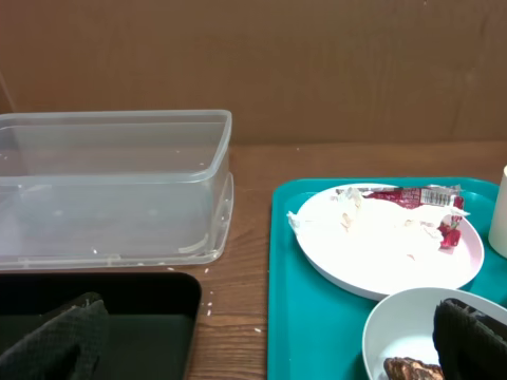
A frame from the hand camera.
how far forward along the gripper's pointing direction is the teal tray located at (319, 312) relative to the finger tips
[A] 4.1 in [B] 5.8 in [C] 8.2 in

[B]

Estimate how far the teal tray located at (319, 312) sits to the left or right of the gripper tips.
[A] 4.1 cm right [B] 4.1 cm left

[A]

